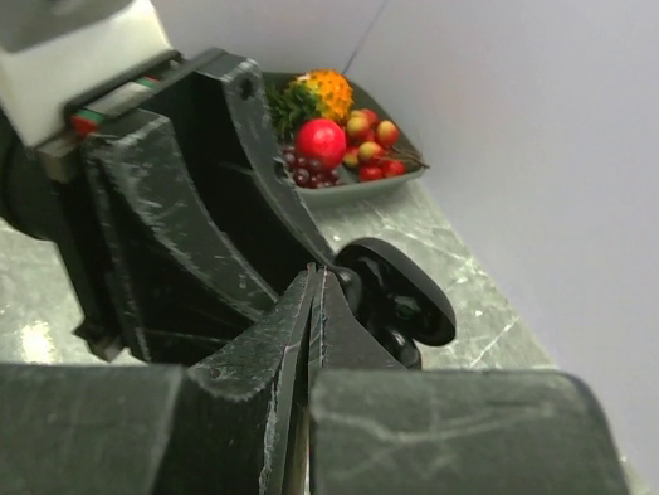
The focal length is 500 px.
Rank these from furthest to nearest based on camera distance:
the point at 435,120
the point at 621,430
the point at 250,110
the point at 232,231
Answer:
the point at 435,120
the point at 621,430
the point at 232,231
the point at 250,110

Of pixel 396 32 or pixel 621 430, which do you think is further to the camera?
pixel 396 32

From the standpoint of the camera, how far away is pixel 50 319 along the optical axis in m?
0.45

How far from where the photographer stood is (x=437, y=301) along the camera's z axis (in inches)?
7.02

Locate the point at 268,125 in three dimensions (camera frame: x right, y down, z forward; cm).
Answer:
(-2.2, -4.4, 17.8)

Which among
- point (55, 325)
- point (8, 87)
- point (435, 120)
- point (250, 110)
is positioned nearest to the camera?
point (8, 87)

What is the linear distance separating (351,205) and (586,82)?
14.81 inches

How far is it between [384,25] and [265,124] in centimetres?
83.3

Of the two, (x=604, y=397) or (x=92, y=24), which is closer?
(x=92, y=24)

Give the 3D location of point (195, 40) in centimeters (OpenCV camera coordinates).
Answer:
(-20.8, -32.0, 75.0)

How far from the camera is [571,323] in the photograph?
752 millimetres

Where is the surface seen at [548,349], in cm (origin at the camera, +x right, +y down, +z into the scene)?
(34.9, 16.1, 78.8)

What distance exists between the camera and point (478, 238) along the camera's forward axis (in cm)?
84.7

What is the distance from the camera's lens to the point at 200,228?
0.15 metres

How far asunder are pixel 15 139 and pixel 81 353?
1.055 ft

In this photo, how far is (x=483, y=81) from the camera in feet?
2.57

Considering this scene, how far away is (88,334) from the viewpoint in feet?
0.60

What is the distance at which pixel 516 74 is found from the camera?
2.424 feet

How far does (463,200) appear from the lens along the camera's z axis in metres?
0.85

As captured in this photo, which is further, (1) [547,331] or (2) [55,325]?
(1) [547,331]

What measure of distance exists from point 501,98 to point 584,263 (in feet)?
0.93

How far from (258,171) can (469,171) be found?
0.72 m

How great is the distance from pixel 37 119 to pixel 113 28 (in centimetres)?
3.5
